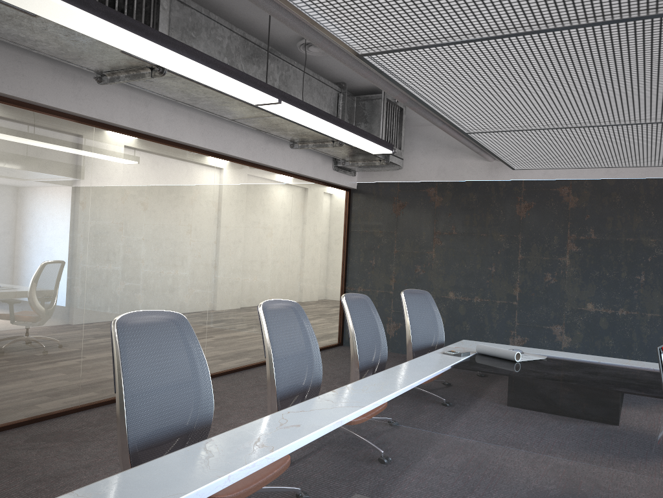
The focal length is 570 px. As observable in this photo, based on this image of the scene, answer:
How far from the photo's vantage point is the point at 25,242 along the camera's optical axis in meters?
4.35

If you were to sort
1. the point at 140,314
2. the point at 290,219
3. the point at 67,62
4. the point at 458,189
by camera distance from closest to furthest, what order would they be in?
the point at 140,314
the point at 67,62
the point at 290,219
the point at 458,189

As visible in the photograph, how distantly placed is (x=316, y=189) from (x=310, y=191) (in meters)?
0.16

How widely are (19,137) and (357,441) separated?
3.57m

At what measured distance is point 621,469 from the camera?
1.99 m

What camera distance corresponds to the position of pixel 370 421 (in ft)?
7.90

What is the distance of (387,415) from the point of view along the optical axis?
2.52 m

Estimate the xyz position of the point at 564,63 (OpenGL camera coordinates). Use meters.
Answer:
(1.01, 0.80, -2.48)

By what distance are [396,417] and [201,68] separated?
85.5 inches

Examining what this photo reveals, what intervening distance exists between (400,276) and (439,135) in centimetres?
212

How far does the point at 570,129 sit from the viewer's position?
3.69 metres

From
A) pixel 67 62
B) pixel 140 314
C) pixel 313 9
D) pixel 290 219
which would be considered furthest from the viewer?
pixel 290 219

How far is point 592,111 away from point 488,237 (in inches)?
188

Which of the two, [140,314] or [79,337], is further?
[79,337]

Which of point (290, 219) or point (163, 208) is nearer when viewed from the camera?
point (163, 208)

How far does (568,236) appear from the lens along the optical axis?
24.3 ft

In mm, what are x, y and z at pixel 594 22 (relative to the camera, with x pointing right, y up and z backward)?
(917, 789, -2001)

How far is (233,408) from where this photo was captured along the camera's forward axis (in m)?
5.14

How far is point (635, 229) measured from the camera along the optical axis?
277 inches

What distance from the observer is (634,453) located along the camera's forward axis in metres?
2.18

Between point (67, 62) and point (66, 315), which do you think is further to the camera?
point (66, 315)

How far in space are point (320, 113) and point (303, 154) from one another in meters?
3.11

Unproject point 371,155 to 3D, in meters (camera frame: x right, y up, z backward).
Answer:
(0.50, 1.17, -7.16)
